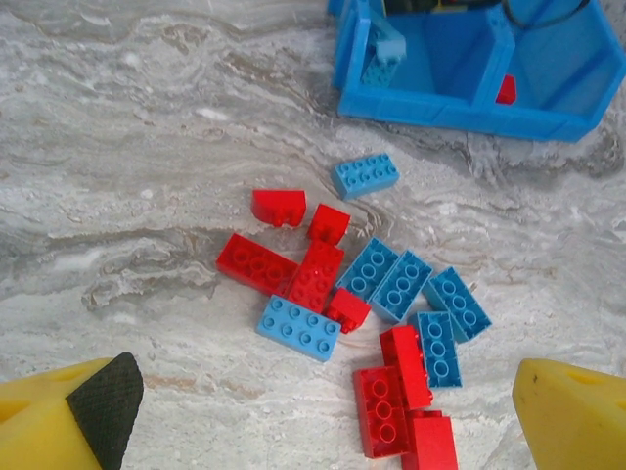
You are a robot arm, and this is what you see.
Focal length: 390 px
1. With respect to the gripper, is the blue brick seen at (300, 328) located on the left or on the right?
Left.
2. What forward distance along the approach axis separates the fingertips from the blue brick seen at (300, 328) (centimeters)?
18.1 centimeters.
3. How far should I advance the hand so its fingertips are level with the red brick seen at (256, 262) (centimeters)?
21.6 centimeters.
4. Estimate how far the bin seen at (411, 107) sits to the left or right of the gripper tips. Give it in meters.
0.094 meters right.
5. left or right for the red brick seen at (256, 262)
Left.
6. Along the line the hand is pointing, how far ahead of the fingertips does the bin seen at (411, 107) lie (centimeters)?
35.9 centimeters.
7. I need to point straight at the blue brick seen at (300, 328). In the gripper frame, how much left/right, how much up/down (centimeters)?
1.7 centimeters left and 13.2 centimeters down.
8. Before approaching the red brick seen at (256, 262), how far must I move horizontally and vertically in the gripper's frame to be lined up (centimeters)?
5.6 centimeters left and 9.1 centimeters down.
